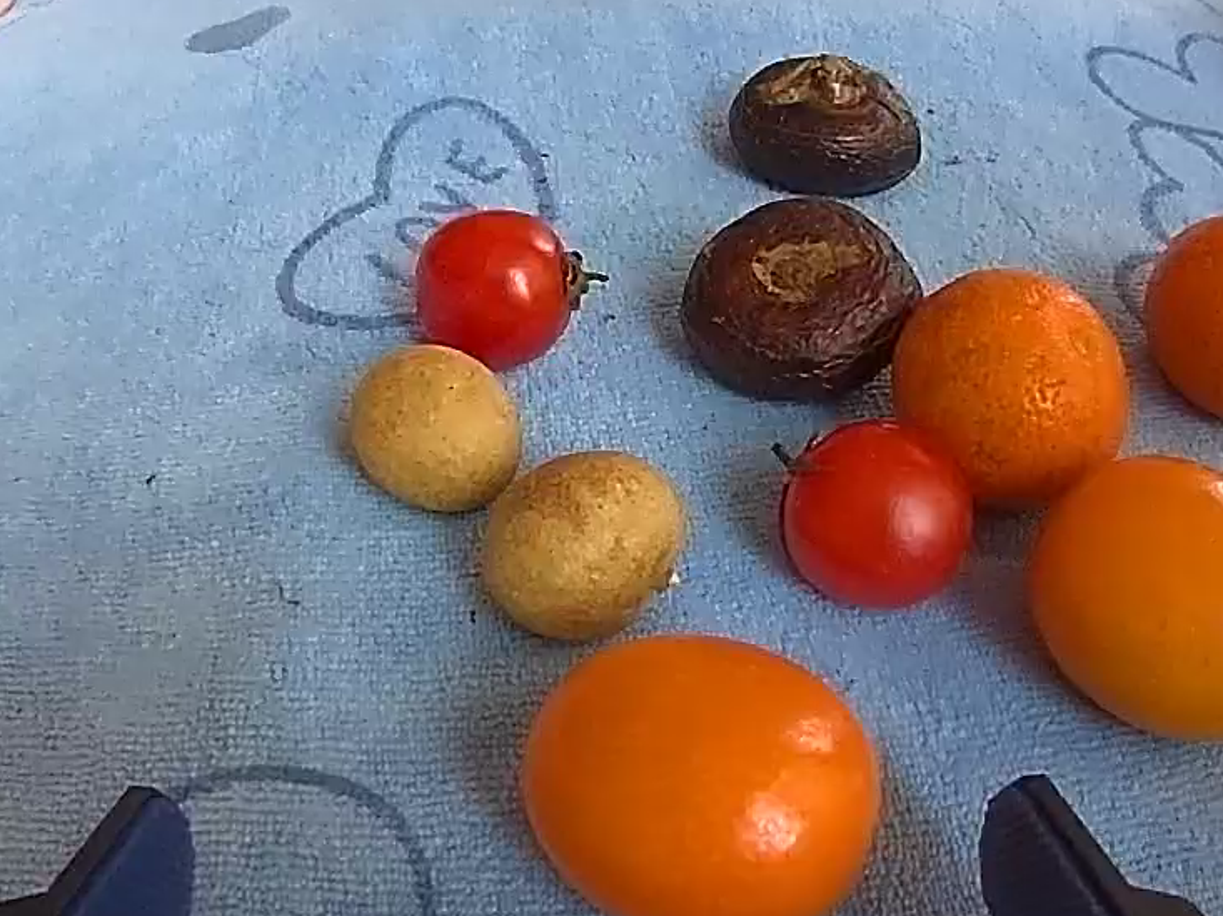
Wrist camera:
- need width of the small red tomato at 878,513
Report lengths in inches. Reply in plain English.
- That'd be about 1.1 in.
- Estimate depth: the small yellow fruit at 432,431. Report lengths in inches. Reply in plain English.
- The depth is 6.0 in.
